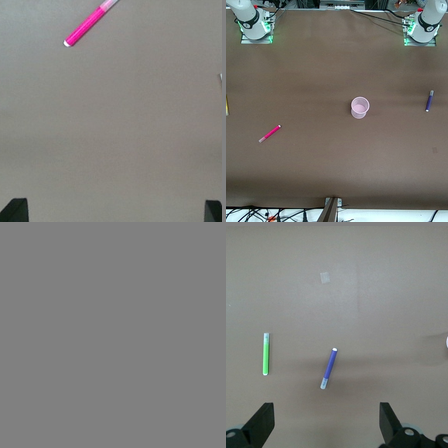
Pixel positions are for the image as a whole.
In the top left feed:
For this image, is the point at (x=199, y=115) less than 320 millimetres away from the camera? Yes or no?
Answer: No
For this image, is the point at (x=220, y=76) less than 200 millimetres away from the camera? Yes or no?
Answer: No
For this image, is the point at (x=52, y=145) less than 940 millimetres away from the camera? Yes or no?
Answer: Yes
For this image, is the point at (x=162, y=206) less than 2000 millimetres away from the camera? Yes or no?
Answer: Yes
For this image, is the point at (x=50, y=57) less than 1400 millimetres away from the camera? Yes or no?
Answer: Yes
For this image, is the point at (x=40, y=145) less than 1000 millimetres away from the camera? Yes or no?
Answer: Yes
